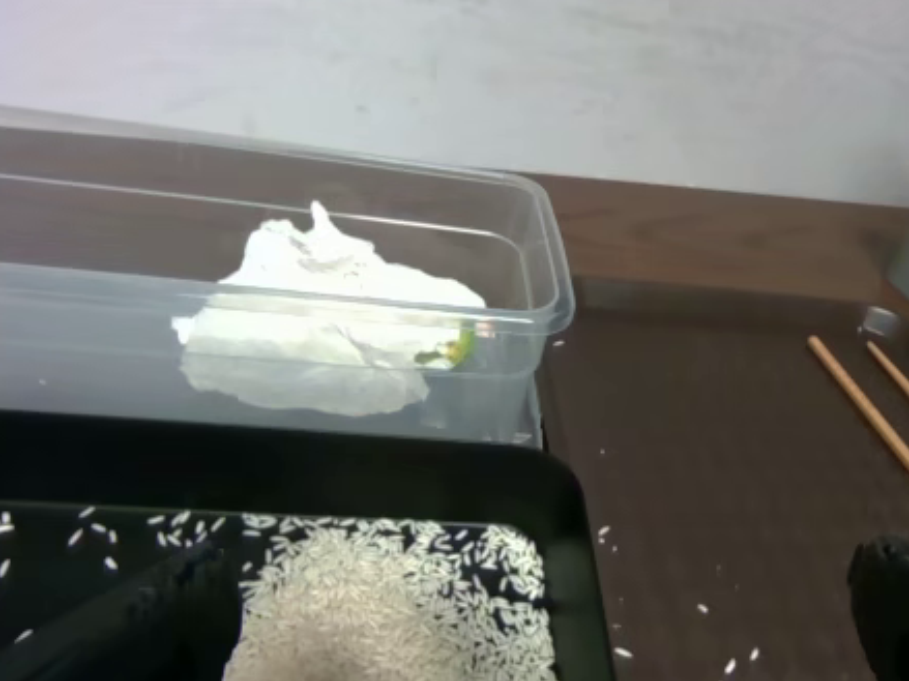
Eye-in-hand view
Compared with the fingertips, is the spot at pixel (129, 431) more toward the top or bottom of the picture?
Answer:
The spot at pixel (129, 431) is nearer the top of the picture than the fingertips.
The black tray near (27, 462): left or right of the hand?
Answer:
The black tray near (27, 462)? left.
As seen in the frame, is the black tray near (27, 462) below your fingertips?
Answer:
No.
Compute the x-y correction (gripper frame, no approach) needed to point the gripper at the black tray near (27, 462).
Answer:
The gripper should go 19 cm to the left and 8 cm down.
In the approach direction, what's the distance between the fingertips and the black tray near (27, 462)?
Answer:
Approx. 13 cm.
